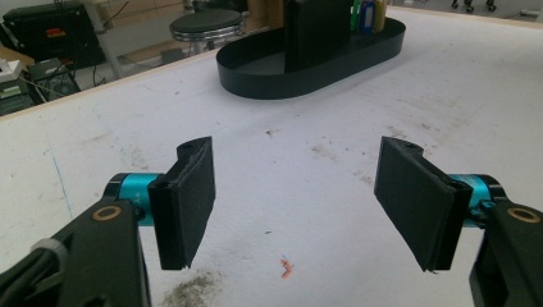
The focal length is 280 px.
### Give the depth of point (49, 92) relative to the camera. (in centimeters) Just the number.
134.9

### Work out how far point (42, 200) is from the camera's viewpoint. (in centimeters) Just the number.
21.2

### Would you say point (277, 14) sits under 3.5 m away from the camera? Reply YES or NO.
YES

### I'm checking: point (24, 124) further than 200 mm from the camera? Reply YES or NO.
YES

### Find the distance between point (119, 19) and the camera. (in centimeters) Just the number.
170.0

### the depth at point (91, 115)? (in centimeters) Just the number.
31.8

